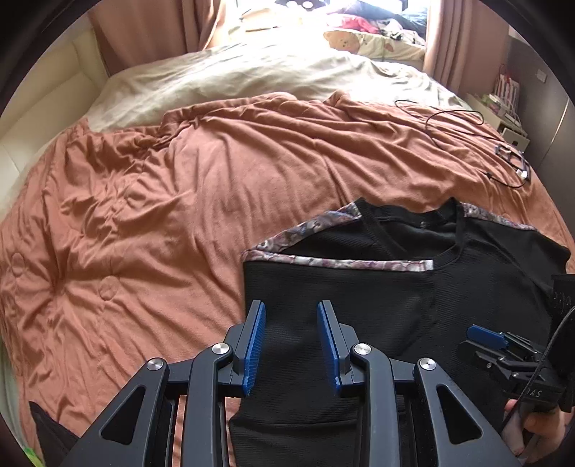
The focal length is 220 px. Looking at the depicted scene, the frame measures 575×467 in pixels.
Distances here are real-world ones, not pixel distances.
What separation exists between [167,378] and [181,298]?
0.214m

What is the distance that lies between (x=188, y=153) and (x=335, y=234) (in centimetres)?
32.3

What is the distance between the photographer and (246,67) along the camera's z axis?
18.11 inches

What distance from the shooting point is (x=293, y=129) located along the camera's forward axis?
368 mm

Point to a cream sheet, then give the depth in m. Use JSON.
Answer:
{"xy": [252, 79], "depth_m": 0.451}

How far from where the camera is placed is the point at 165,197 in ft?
1.025

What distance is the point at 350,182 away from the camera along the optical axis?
303 millimetres

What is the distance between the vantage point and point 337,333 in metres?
0.088

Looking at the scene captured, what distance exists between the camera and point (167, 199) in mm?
308

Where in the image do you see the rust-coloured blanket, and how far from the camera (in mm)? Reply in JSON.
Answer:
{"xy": [180, 187], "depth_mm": 320}

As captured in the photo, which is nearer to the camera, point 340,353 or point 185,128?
point 340,353

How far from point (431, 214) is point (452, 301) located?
134mm

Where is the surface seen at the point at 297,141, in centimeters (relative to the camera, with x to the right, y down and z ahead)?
(1.3, -18.8, 35.2)

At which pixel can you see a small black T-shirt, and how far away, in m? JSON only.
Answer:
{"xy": [413, 298], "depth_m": 0.228}

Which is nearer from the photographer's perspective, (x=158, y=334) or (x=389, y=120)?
(x=158, y=334)

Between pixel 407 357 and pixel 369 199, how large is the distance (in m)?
0.213

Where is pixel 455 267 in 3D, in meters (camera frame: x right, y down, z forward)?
(0.231, 0.026, 0.244)

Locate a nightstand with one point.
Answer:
(510, 119)

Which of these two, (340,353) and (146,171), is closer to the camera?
(340,353)

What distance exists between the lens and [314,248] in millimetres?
267

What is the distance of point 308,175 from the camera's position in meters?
0.317
